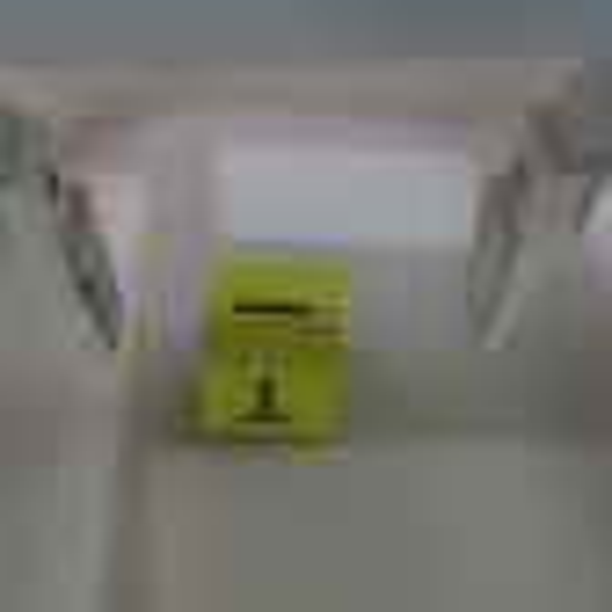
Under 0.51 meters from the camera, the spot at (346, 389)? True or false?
True.
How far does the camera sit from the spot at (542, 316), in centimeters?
23 centimeters.
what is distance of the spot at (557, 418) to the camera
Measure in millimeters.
208 millimeters.
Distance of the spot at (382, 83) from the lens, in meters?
0.27 meters.
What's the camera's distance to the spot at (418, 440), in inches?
8 inches.
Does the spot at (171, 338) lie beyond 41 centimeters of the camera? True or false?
False.
